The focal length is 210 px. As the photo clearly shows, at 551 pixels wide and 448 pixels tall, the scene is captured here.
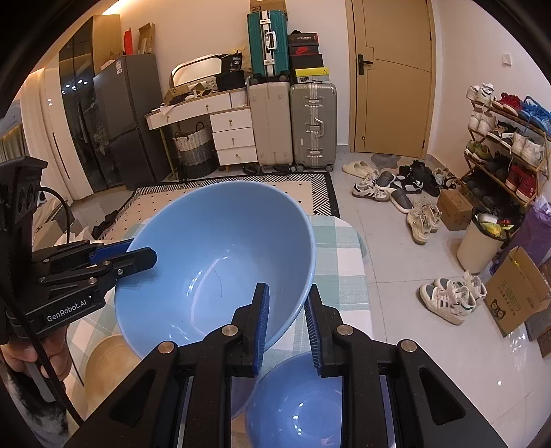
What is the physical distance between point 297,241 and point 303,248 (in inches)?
0.58

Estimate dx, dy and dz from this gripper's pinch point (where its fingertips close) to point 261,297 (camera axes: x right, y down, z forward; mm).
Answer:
(-14, -5, -23)

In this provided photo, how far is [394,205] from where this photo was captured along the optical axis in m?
1.48

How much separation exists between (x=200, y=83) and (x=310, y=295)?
2.21 m

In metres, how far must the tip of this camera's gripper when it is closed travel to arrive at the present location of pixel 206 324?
0.12

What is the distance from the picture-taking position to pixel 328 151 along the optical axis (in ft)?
5.92

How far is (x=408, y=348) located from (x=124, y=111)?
2611mm

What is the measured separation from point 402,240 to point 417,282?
32.7 centimetres

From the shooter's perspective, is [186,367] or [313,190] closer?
[186,367]

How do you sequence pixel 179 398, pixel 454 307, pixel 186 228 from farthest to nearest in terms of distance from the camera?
pixel 454 307 → pixel 186 228 → pixel 179 398

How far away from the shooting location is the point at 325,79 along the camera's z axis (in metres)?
1.46

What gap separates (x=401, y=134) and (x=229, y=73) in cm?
203.3

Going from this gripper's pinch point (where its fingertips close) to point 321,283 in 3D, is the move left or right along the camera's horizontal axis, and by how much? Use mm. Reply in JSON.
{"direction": "right", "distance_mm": 76}

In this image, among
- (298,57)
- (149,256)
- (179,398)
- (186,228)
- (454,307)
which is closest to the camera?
(179,398)

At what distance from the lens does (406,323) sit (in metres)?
0.81

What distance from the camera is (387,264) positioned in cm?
108.8

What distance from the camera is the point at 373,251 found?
1.17 meters

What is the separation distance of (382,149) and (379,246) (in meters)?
1.68

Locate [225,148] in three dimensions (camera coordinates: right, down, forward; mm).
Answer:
(-581, -867, 1875)

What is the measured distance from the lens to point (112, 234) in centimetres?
148.4

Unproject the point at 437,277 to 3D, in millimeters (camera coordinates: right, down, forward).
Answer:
(869, 230, 964)

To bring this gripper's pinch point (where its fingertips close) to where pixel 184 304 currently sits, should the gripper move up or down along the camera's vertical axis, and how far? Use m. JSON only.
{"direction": "down", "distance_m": 0.037}

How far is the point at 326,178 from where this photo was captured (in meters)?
1.82

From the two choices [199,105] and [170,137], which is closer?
[199,105]

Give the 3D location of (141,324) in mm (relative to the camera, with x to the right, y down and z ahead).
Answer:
(-131, 79, 147)

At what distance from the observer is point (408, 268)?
1.04 metres
